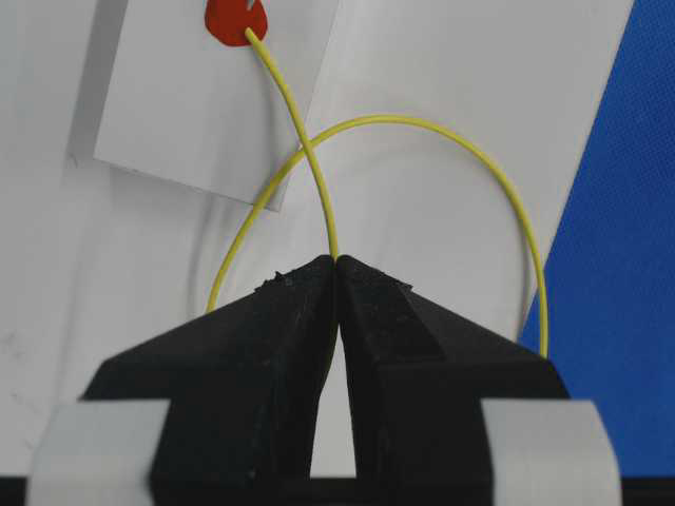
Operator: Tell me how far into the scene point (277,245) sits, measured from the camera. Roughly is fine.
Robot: 0.21 m
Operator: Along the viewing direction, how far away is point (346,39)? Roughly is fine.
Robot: 0.20 m
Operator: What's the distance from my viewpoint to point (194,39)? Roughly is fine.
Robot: 0.18 m
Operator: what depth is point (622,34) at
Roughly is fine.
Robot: 0.20 m
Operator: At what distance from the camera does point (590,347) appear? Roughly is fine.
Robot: 0.24 m
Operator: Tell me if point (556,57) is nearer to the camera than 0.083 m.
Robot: no
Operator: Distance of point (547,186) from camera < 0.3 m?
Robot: yes
